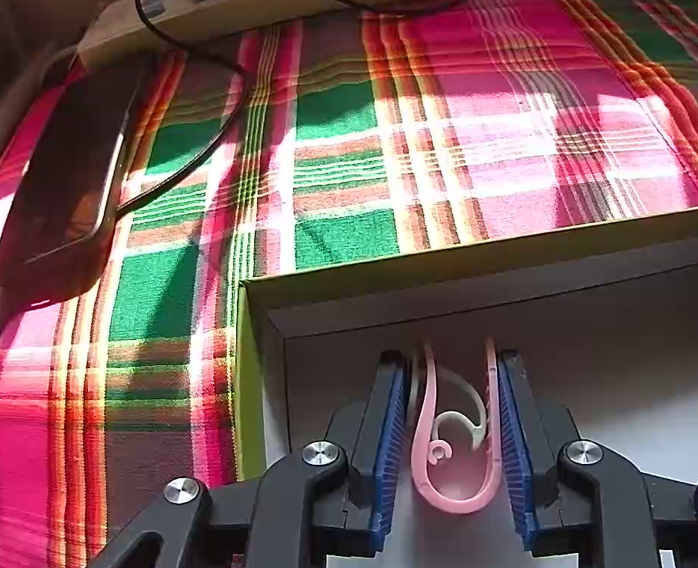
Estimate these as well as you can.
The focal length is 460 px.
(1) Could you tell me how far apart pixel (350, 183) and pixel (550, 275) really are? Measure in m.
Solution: 0.082 metres.
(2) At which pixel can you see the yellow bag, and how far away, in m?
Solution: No yellow bag in view.
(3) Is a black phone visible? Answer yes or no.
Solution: Yes.
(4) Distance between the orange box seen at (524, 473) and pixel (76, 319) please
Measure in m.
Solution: Orange box not visible.
